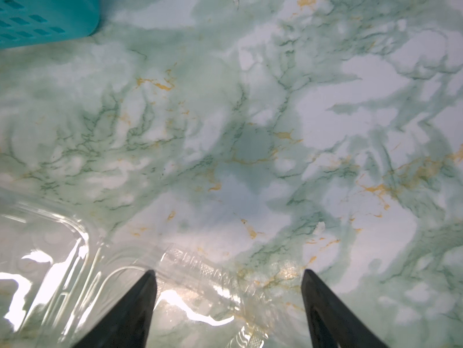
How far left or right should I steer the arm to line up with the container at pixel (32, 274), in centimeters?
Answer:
14.4 to the left
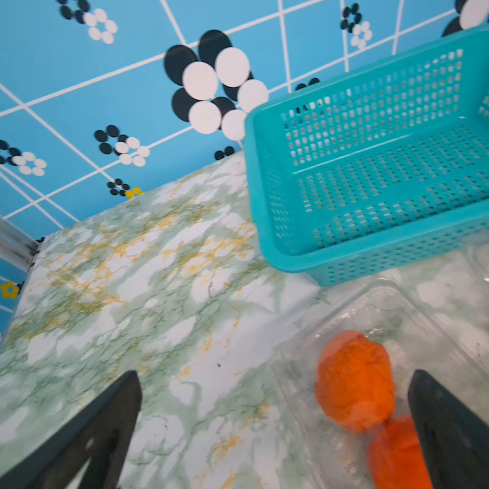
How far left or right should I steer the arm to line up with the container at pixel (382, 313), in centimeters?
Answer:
11.6 to the right
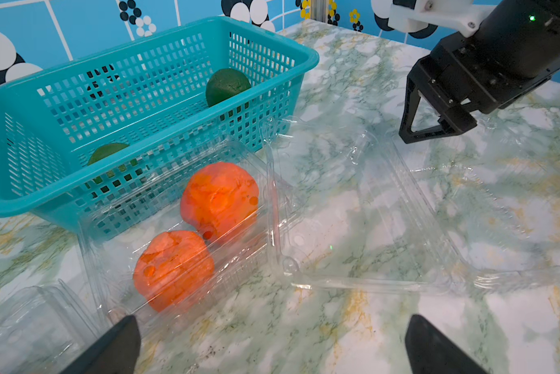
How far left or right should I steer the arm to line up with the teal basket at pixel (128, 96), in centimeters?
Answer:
22.2 to the left
